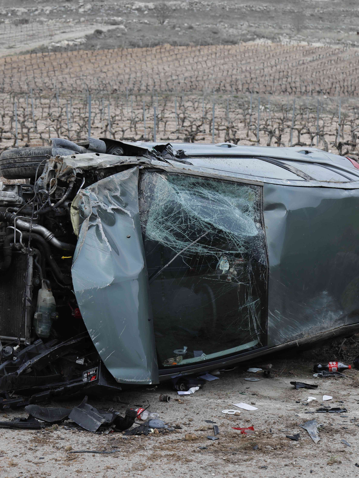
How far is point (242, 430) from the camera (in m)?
4.14
